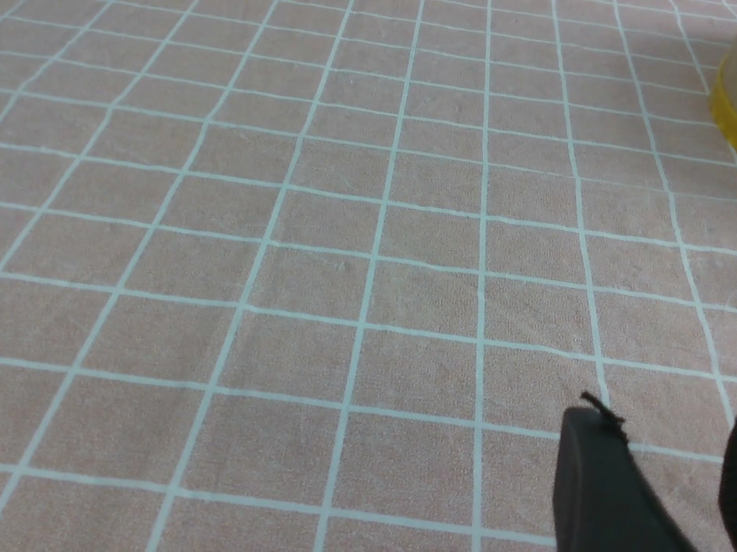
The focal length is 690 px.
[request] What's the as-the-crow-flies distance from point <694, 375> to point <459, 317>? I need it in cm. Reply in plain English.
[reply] I get 9.7 cm.
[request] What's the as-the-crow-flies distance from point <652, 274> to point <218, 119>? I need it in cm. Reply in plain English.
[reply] I get 23.6 cm.
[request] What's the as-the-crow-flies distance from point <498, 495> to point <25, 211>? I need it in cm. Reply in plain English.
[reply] I get 23.1 cm.
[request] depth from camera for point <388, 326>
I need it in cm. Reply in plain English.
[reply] Close to 27.9 cm.
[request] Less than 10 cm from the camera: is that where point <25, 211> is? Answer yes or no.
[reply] No.
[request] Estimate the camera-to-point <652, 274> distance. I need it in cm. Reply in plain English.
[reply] It's roughly 31.8 cm from the lens.
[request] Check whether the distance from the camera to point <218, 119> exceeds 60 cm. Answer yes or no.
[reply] No.
